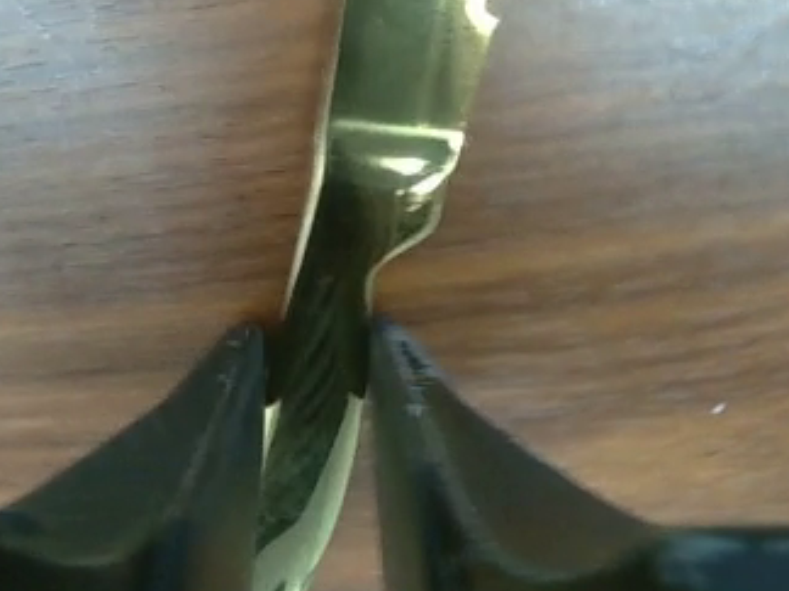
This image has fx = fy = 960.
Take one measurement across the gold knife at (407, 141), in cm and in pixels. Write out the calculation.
Physical size ≈ 2.0 cm
Edge pixels: (317, 128), (461, 150)
Size in the image = √((461 − 317)² + (150 − 128)²) = 146 px
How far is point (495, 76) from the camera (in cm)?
12.8
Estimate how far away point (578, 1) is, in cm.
12.2
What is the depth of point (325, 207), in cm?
13.6
